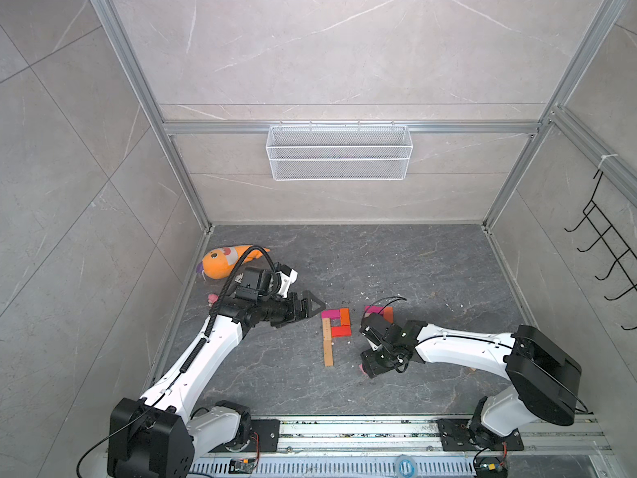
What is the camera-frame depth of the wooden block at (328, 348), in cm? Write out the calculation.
Edges: (328, 331), (328, 366)
True span ~ 10.1 cm
Span in pixels = 366 - 331 = 35 px
Focal length ~ 300 px
Distance from the camera = focal length * true span / span in pixels = 300 * 10.1 / 35 = 86.6 cm
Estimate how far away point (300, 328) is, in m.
0.944
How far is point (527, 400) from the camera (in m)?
0.461
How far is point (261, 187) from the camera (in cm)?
113.3
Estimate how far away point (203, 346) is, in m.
0.495
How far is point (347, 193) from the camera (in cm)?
115.8
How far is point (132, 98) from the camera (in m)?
0.837
